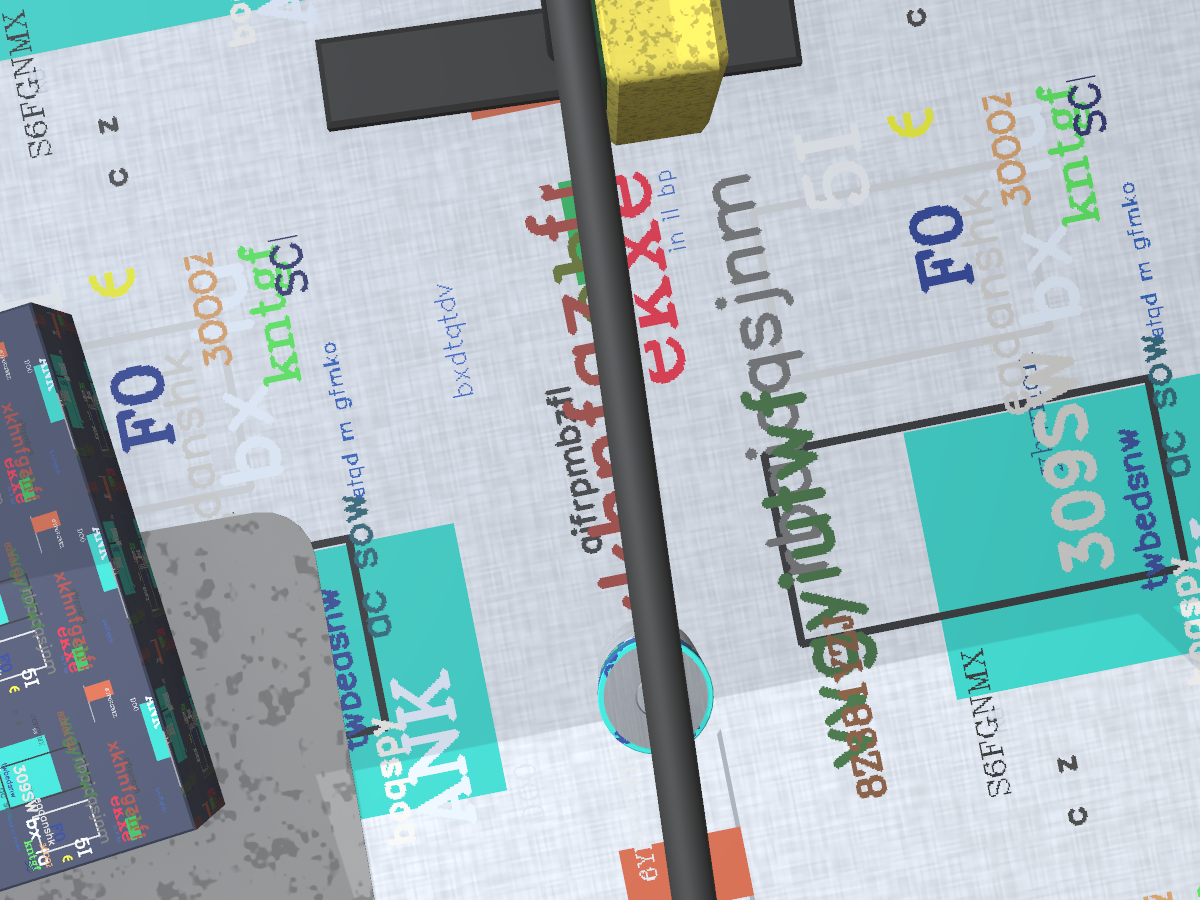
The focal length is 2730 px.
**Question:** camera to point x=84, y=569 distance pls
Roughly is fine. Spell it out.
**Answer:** eighty-five centimetres

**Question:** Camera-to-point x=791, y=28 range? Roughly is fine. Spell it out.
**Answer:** ninety-one centimetres

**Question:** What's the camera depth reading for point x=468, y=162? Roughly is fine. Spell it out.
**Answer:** ninety-two centimetres

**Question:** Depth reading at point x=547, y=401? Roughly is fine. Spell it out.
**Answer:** ninety-two centimetres

